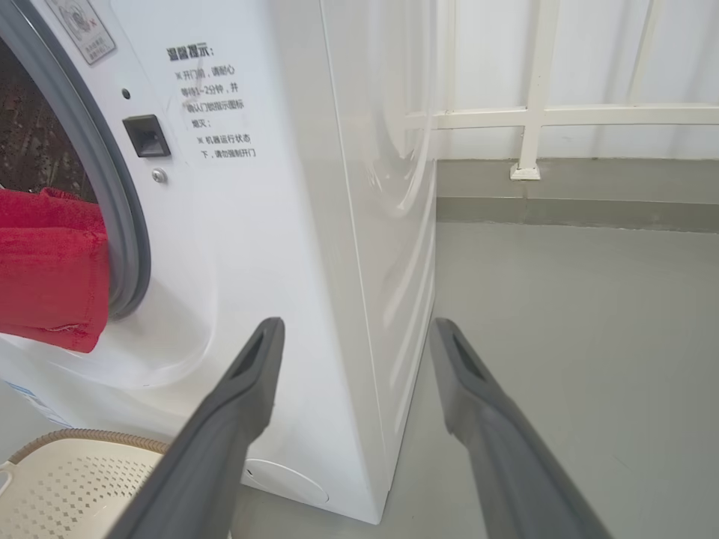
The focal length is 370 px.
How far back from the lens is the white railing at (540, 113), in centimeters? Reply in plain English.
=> 84.1 cm.
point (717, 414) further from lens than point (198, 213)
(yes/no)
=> Yes
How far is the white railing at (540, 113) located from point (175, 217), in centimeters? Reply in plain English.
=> It's about 87.4 cm.
